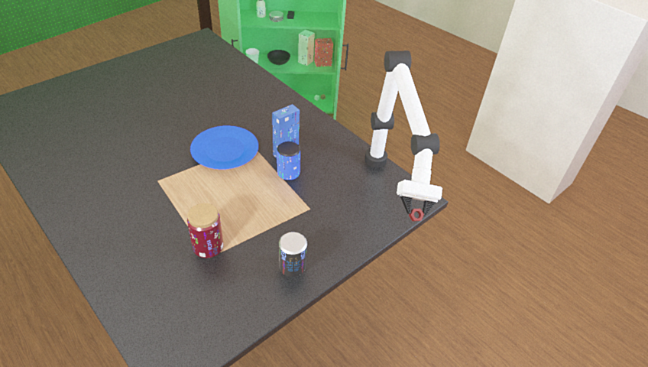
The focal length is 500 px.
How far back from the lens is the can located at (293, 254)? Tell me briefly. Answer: Close to 1.30m.
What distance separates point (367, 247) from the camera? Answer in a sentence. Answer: That's 1.46m.
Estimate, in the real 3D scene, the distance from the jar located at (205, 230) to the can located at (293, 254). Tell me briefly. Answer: Estimated: 0.24m.
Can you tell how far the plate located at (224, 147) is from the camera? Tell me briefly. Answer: Somewhere near 1.73m.
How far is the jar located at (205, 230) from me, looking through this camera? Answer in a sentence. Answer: It's 1.32m away.
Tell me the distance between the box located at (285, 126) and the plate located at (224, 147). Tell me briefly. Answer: Around 0.25m, point to point.
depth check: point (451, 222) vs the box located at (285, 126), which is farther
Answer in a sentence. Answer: My answer is point (451, 222).
